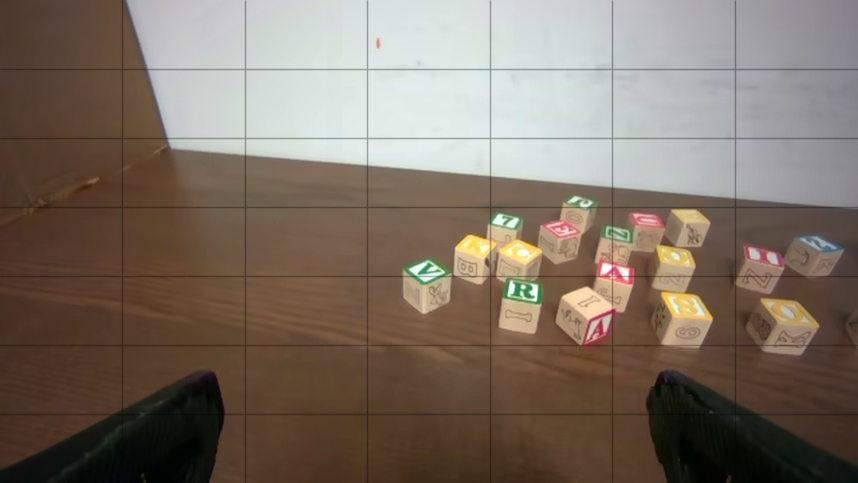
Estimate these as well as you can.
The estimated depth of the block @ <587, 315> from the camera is 32.1 cm.
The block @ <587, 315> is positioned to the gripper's right.
